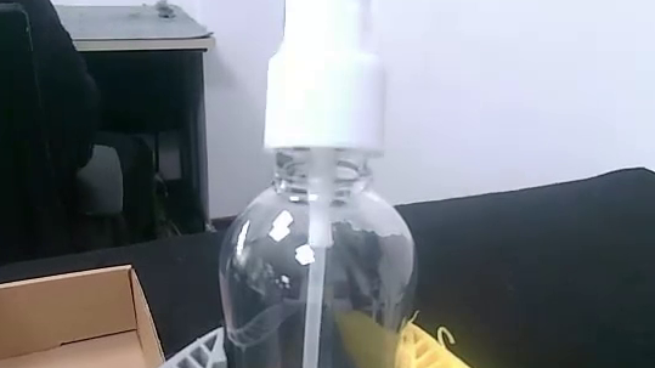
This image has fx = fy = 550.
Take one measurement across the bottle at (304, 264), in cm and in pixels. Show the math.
Real size ≈ 4.0 cm
Edges: (220, 264), (413, 264)
Size in pixels = 413 − 220 = 193 px
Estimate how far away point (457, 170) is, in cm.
102.3
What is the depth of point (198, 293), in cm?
46.8
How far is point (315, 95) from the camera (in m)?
0.096
